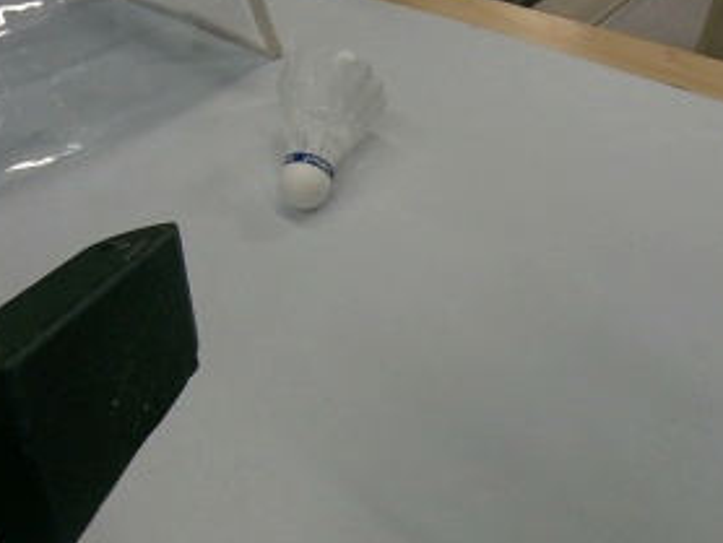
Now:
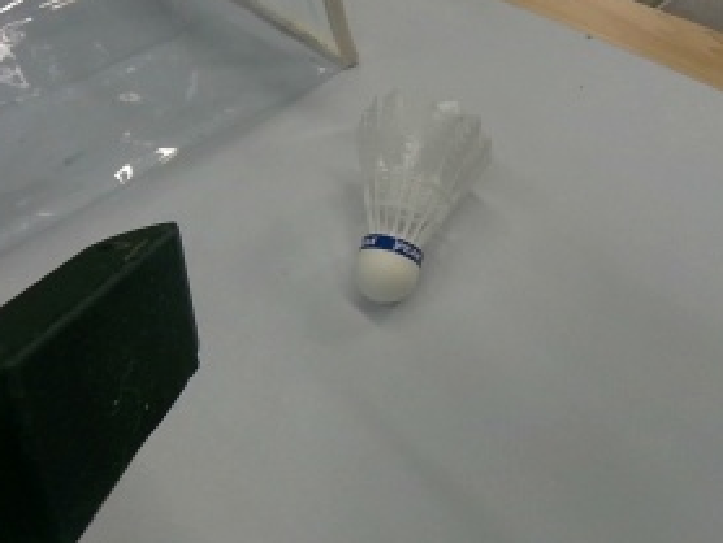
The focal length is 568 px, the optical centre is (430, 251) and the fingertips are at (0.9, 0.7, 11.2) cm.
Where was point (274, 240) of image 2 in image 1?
[213, 178]
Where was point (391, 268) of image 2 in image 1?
[307, 177]
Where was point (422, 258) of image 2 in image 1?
[333, 172]
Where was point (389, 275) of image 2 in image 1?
[306, 182]
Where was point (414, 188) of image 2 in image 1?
[321, 116]
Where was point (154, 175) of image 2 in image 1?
[109, 142]
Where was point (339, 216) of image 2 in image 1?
[268, 159]
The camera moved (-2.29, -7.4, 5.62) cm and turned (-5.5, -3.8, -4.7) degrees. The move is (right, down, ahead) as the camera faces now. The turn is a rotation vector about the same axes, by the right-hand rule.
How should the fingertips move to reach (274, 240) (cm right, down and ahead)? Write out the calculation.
Match in image 1: (213, 178)
Lens distortion: small
Corrected for the turn = (213, 178) rotated by (5.5, 3.8, 4.7) degrees = (260, 108)
Disparity in y = 108 − 240 = -132 px
Pixels from centre = 108 − 251 = -143 px
Depth = (focal length × move down − pixels from centre × move ahead) ÷ disparity = (568 × (-7.4) − (-143) × 5.62) ÷ (-132) = (-4203.2 − (-803.66)) ÷ (-132) = -3399.54 ÷ (-132) = 25.8 cm
Right of the camera = (x − centre x) × depth ÷ focal length = (274 − 430) × 25.8 ÷ 568 = -7.1 cm
Down from the camera = (y − centre y) × depth ÷ focal length = (240 − 251) × 25.8 ÷ 568 = -0.5 cm
Offset = (right, down, depth) − fingertips = (-7.1, -0.5, 25.8) − (0.9, 0.7, 11.2) = (-8.0, -1.2, 14.6) cm
Between the fingers? no
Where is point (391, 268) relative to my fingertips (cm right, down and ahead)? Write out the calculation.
Match in image 1: (307, 177)
Lens distortion: small
Corrected for the turn = (307, 177) rotated by (5.5, 3.8, 4.7) degrees = (353, 113)
Disparity in y = 113 − 268 = -155 px
Pixels from centre = 113 − 251 = -138 px
Depth = (focal length × move down − pixels from centre × move ahead) ÷ disparity = (568 × (-7.4) − (-138) × 5.62) ÷ (-155) = (-4203.2 − (-775.56)) ÷ (-155) = -3427.64 ÷ (-155) = 22.1 cm
Right of the camera = (x − centre x) × depth ÷ focal length = (391 − 430) × 22.1 ÷ 568 = -1.5 cm
Down from the camera = (y − centre y) × depth ÷ focal length = (268 − 251) × 22.1 ÷ 568 = 0.7 cm
Offset = (right, down, depth) − fingertips = (-1.5, 0.7, 22.1) − (0.9, 0.7, 11.2) = (-2.4, 0.0, 10.9) cm
Between the fingers? no
